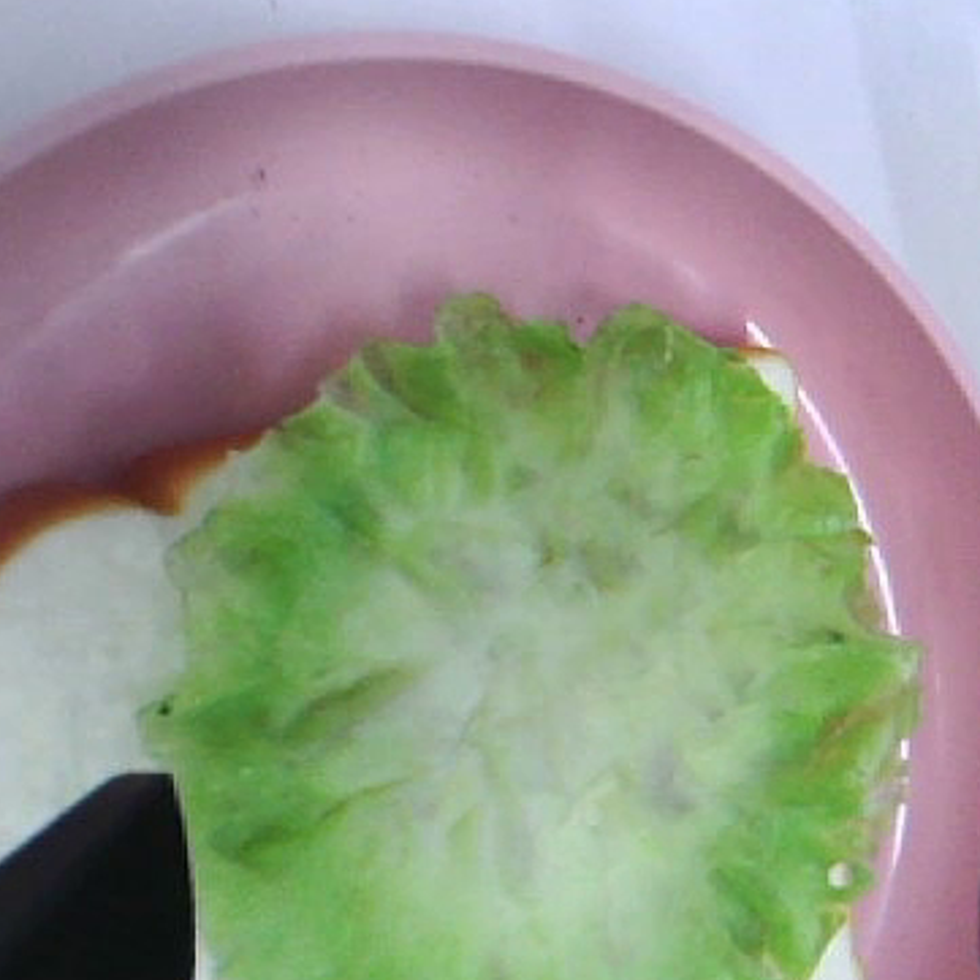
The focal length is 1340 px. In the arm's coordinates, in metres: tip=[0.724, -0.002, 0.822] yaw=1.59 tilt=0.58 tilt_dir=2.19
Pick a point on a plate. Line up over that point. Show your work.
Plate: at (147, 278)
Going straight down, the gripper lands at: (345, 726)
Error right in the image ≈ -0.021 m
Error up in the image ≈ 0.058 m
Image right, in the arm's axes = (cos(yaw), sin(yaw)) = (cos(1.59), sin(1.59)) = (-0.019, 1.000)
Image up, in the arm's axes = (-sin(yaw), cos(yaw)) = (-1.000, -0.019)
Move = error right × image right + error up × image up = -0.021 × (-0.019, 1.000) + 0.058 × (-1.000, -0.019) = (-0.058, -0.022) m
Goal = tip + move = (0.724, -0.002) + (-0.058, -0.022) = (0.666, -0.024) m
Length of the move = √((-0.058)² + (-0.022)²) = 0.062 m
Lined up before the move (within 0.02 m)? 0.062 ≥ 0.02, so no
